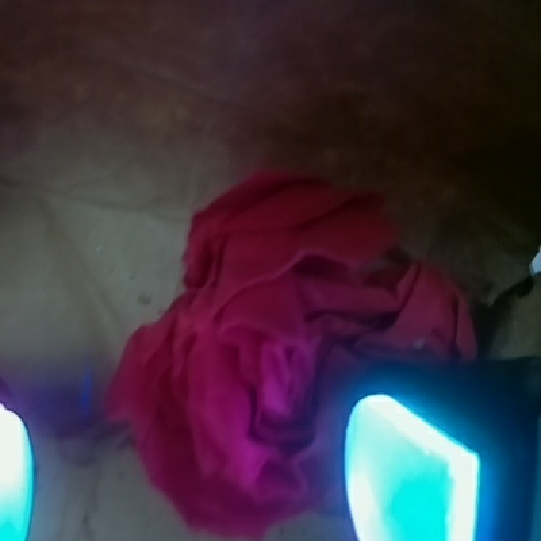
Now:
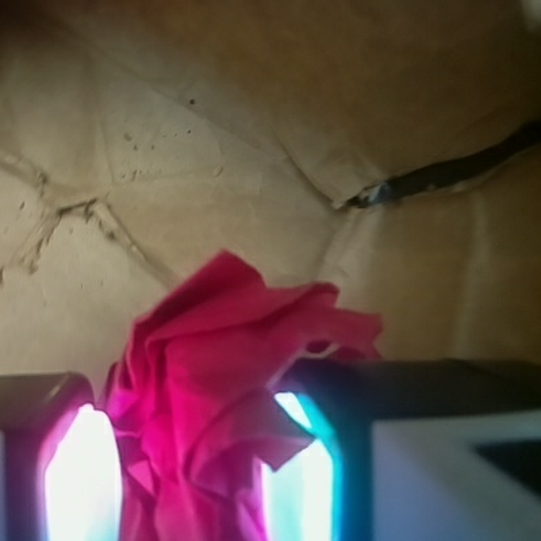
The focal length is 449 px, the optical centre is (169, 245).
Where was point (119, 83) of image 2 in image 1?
[104, 227]
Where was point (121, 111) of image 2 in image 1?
[122, 267]
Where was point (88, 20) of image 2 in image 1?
[28, 159]
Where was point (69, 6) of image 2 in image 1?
out of view
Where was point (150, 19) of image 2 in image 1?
[117, 126]
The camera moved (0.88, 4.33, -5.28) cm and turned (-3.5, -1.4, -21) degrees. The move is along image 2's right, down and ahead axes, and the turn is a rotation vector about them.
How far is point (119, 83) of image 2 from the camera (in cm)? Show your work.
Same point in image 1: (104, 227)
Lens distortion: small
Corrected for the turn = (104, 227) rotated by (3.5, 1.4, 21) degrees = (130, 180)
Disparity in y = 180 - 83 = 97 px
Pixels from centre = 180 - 245 = -65 px
Depth = (focal length * move down - pixels from centre * move ahead) / disparity = (449 * 4.33 - (-65) * (-5.28)) / 97 = (1944.17 - 343.2) / 97 = 1600.97 / 97 = 16.5 cm
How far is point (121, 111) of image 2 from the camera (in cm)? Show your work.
Same point in image 1: (122, 267)
Lens distortion: small
Corrected for the turn = (122, 267) rotated by (3.5, 1.4, 21) degrees = (133, 224)
Disparity in y = 224 - 111 = 113 px
Pixels from centre = 224 - 245 = -21 px
Depth = (focal length * move down - pixels from centre * move ahead) / disparity = (449 * 4.33 - (-21) * (-5.28)) / 113 = (1944.17 - 110.88) / 113 = 1833.29 / 113 = 16.2 cm
